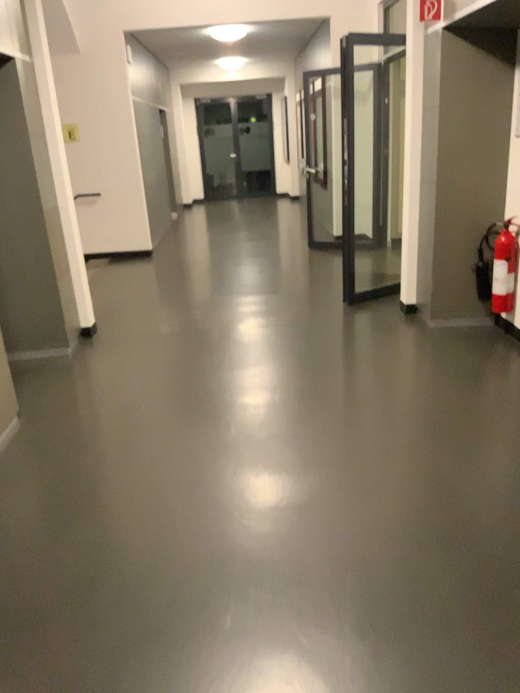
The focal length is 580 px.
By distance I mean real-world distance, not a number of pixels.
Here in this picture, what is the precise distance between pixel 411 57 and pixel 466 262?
154 cm

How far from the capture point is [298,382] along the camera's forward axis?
3.63 m

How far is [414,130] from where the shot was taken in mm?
4215

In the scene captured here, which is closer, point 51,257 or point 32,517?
point 32,517

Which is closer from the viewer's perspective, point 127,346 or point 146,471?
point 146,471

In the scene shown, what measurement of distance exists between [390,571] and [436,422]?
1.15 meters

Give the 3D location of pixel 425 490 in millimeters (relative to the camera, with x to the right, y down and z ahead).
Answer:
(714, 649, 2492)

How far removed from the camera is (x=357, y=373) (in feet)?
12.1

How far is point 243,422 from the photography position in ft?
10.4

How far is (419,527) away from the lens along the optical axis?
2264 mm

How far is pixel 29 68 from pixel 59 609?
11.7 feet

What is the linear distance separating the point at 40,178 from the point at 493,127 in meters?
3.19

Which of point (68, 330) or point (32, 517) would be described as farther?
point (68, 330)

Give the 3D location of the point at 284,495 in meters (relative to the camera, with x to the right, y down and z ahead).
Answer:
(0.11, 0.68, 2.52)

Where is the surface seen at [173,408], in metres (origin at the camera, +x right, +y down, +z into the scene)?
(-0.50, 0.41, 3.40)

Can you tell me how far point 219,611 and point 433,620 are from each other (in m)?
0.69

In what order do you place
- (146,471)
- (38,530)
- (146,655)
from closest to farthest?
1. (146,655)
2. (38,530)
3. (146,471)

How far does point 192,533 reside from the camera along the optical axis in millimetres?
2328

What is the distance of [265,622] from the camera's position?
188 centimetres

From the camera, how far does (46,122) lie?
4188 mm

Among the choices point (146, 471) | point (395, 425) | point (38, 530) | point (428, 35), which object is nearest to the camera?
point (38, 530)

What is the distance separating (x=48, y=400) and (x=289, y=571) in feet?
7.01

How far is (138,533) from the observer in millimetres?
2352
